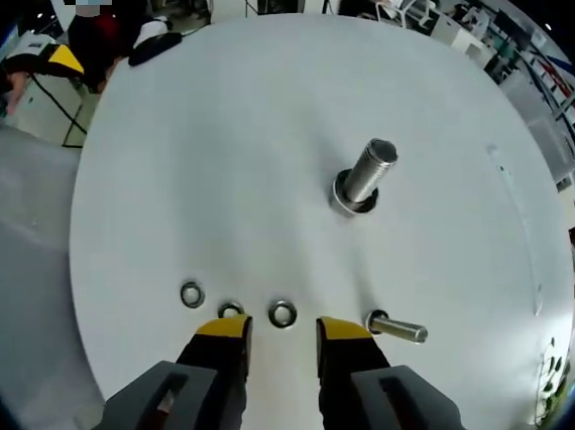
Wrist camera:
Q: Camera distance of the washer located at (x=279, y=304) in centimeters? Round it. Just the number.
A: 14
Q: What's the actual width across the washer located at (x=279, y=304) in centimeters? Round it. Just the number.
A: 2
